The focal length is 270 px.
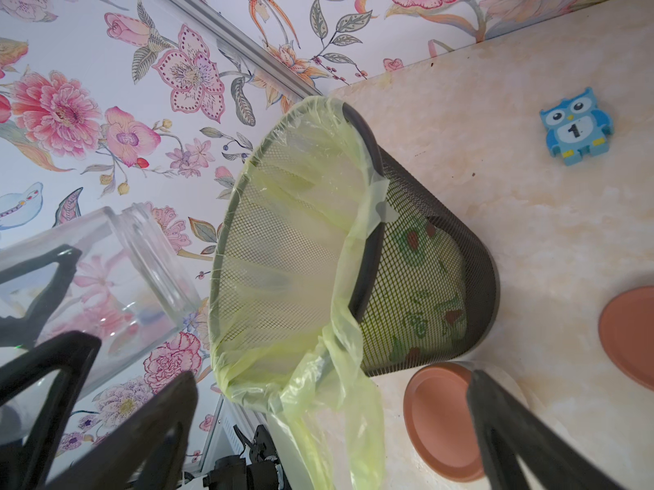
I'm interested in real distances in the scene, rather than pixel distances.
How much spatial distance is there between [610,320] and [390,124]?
41.8 centimetres

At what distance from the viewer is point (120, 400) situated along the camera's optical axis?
65.2 cm

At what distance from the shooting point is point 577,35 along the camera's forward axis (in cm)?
31.9

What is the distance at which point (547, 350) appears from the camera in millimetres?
286

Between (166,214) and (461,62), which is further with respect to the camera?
(166,214)

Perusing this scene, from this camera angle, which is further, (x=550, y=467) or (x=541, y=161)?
(x=541, y=161)

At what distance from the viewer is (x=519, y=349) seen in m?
0.30

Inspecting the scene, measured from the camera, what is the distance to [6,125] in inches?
18.09

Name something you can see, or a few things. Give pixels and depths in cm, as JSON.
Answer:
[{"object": "blue owl block", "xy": [576, 127], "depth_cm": 28.9}]

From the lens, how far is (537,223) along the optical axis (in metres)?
0.31

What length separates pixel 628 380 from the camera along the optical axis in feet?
0.79

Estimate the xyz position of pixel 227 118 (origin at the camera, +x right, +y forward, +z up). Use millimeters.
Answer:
(-242, 659, 287)

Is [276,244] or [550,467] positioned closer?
[550,467]

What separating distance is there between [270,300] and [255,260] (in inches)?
1.88

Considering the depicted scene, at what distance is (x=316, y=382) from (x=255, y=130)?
678 mm

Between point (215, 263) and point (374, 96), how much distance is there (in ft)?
1.54

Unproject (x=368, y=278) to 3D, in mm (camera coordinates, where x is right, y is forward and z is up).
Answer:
(22, 144, -16)

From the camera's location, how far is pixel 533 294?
304 mm
